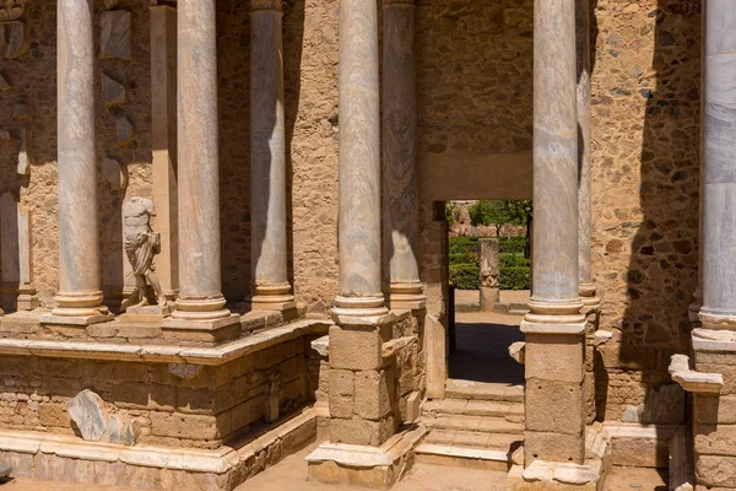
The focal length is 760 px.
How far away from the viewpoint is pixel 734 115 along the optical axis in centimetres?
740

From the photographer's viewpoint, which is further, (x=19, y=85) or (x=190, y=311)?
(x=19, y=85)

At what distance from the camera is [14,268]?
12.7 m

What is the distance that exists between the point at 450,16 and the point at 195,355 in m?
6.05

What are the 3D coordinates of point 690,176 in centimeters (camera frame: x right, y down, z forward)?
(422, -91, 998)

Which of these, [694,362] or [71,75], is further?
[71,75]

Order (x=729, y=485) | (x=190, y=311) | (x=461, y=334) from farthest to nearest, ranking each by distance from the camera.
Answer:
(x=461, y=334) → (x=190, y=311) → (x=729, y=485)

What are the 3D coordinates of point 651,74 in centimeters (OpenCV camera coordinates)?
(377, -227, 1011)

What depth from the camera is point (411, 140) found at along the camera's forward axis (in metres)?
11.0

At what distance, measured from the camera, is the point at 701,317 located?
7.59 metres

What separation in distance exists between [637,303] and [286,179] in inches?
212

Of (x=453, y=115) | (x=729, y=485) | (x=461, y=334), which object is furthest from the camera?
(x=461, y=334)

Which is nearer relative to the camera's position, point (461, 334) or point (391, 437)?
point (391, 437)

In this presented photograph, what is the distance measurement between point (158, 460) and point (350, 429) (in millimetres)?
2234

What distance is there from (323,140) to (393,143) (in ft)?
3.78

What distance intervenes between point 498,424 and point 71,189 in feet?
20.8

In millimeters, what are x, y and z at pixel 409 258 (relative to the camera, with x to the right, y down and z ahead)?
(590, 185, 10938)

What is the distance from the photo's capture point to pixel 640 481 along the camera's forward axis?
9.08 metres

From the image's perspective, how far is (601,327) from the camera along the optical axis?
10.4 metres

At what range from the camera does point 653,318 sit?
10172 mm

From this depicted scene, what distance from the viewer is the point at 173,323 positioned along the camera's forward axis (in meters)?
9.05

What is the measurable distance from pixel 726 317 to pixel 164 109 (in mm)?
8071

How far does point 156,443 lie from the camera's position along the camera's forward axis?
355 inches
